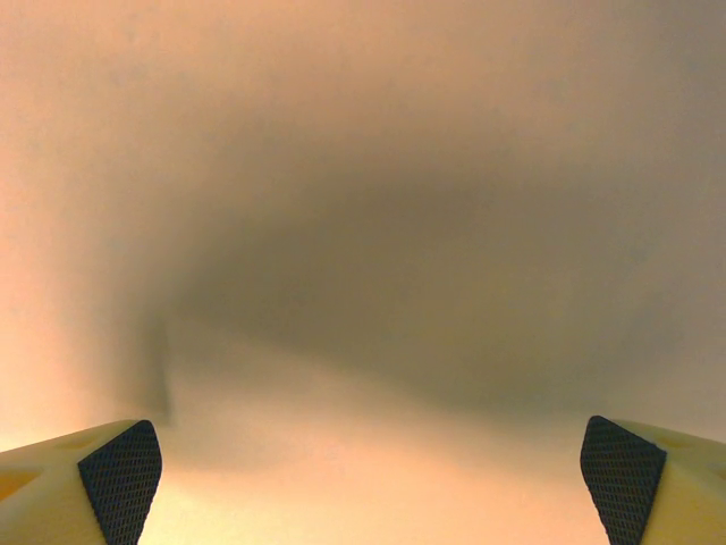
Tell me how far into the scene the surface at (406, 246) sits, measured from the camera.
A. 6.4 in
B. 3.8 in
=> B
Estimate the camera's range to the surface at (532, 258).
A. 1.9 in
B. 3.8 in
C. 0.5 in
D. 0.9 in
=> B
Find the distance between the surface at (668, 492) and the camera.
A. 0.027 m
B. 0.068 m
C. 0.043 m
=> B
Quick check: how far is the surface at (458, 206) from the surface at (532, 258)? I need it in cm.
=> 2.0 cm.
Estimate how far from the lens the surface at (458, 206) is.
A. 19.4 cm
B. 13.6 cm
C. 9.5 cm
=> C
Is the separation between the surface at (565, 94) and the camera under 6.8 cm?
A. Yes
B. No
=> B
